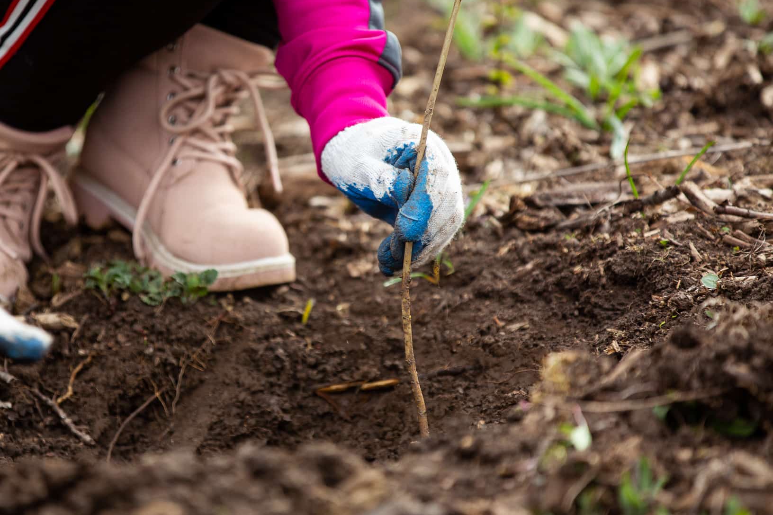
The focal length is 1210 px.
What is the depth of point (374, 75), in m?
1.031
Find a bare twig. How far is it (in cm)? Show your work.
Location: (630, 161)
Edge pixels: (475, 187), (755, 142)
Size in the image = √((755 − 475)² + (187 − 142)²) = 284 px
Actual size ≈ 27.9 cm
Depth = focal length × actual size / size in the image = 1210 × 27.9 / 284 = 118.9 cm
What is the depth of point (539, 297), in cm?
105.1
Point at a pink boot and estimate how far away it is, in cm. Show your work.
Location: (185, 162)
Edge pixels: (160, 50), (212, 288)
Size in the image = √((212 − 160)² + (288 − 50)²) = 244 px
Actual size ≈ 23.6 cm
Depth = focal length × actual size / size in the image = 1210 × 23.6 / 244 = 117.0 cm
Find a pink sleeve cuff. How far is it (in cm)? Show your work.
Location: (339, 98)
Edge pixels: (310, 127), (378, 63)
Size in the image = √((378 − 310)² + (127 − 63)²) = 93 px
Actual size ≈ 7.9 cm
Depth = focal length × actual size / size in the image = 1210 × 7.9 / 93 = 102.8 cm
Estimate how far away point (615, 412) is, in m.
0.792
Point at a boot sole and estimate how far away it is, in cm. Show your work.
Location: (159, 255)
Edge pixels: (70, 184), (289, 282)
Size in the image = √((289 − 70)² + (282 − 184)²) = 240 px
Actual size ≈ 22.5 cm
Depth = focal length × actual size / size in the image = 1210 × 22.5 / 240 = 113.4 cm
